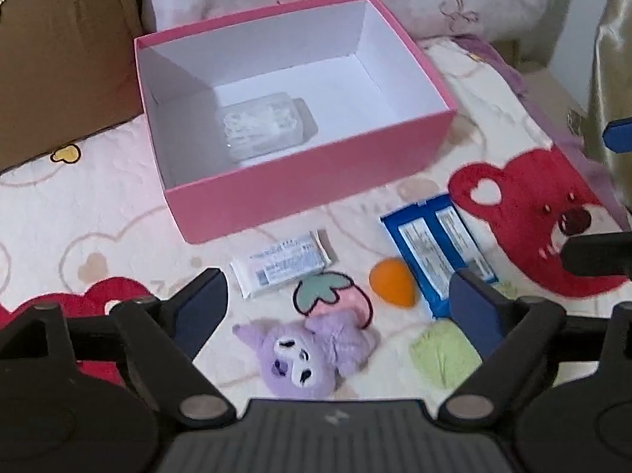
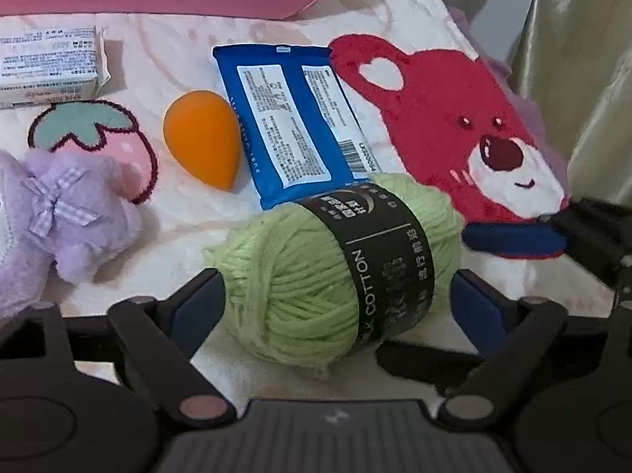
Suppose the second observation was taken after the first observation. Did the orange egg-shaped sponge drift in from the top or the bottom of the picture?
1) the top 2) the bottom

2) the bottom

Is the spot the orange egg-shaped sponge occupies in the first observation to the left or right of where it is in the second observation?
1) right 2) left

1) right

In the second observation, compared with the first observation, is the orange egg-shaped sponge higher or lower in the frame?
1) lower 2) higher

2) higher

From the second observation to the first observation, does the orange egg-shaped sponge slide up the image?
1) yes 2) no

2) no

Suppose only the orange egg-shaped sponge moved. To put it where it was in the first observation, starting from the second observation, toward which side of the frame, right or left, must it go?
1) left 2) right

2) right

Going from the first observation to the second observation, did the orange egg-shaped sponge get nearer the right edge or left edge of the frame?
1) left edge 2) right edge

1) left edge

